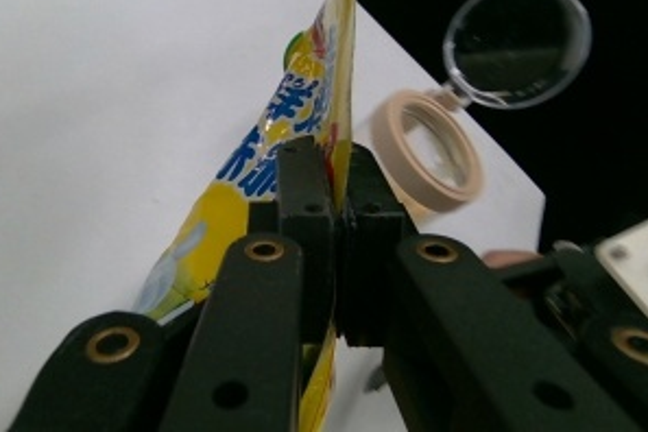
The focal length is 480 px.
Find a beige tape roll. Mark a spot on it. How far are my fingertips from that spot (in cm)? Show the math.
Where the fingertips would meet: pixel (315, 178), depth ≈ 11.2 cm
Beige tape roll: pixel (409, 108), depth ≈ 30.2 cm
Ahead = object depth − fingertip depth = 30.2 − 11.2 = 19.0 cm
Right of the fingertips ≈ 7.7 cm
Down from the fingertips ≈ -4.2 cm
Straight-line distance = √(ahead² + right² + down²) = √(19.0² + 7.7² + (-4.2)²) = 20.9 cm
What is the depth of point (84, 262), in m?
0.23
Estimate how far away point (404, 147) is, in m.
0.26
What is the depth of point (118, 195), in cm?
25.8
